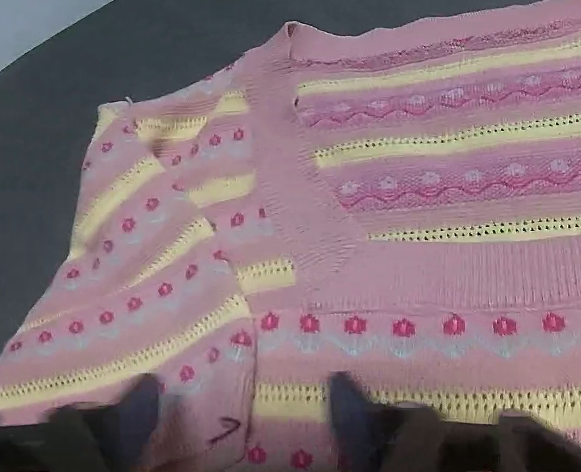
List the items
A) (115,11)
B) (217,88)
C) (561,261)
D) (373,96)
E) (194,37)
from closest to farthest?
(561,261)
(373,96)
(217,88)
(194,37)
(115,11)

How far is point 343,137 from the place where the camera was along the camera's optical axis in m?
0.203

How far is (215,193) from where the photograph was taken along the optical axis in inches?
8.61

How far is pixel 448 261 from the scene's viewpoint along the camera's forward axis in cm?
15.6

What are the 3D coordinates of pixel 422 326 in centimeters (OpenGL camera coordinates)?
(4.1, -2.8, -14.8)

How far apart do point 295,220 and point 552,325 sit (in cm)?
10.3

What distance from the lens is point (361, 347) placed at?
15.3cm

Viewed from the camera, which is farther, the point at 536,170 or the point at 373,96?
the point at 373,96

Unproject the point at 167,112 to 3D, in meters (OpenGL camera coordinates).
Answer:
(-0.066, 0.068, -0.257)

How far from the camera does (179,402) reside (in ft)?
0.498

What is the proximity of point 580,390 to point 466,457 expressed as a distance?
0.190 ft

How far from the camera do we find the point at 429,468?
0.072m

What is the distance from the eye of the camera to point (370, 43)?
227mm

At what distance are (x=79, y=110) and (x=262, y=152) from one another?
21.6 centimetres

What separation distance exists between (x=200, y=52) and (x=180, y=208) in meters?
0.145

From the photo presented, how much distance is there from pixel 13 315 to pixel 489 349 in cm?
25.9

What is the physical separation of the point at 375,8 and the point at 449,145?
0.376 ft

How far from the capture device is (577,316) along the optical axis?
0.416 ft

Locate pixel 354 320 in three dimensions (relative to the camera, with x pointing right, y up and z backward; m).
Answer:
(0.021, -0.027, -0.159)

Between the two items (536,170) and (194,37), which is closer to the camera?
(536,170)

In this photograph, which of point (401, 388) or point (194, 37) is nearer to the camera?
point (401, 388)

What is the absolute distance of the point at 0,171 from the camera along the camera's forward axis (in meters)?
0.382

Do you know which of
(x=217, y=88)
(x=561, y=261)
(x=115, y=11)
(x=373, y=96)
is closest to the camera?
(x=561, y=261)
